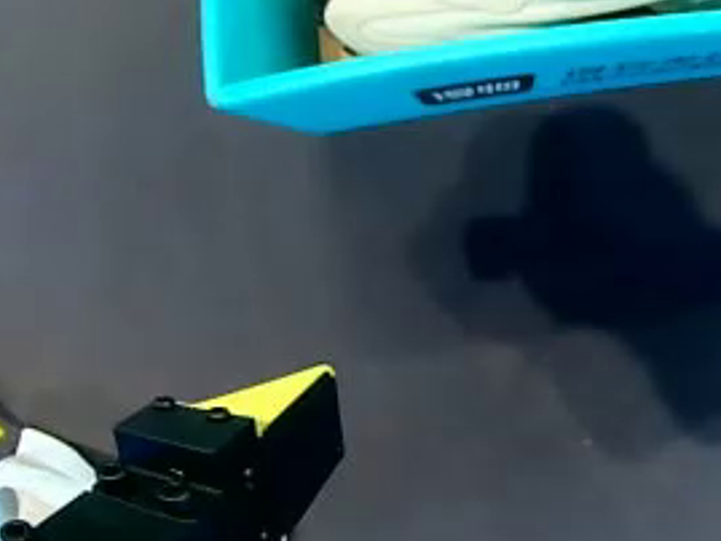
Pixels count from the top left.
How much distance separates the camera from pixel 599,451? 0.342 m
From where this photo was taken, how far away is pixel 566,167? 0.317 m
So how far away from us is pixel 274,170 in this picture? 0.365 m
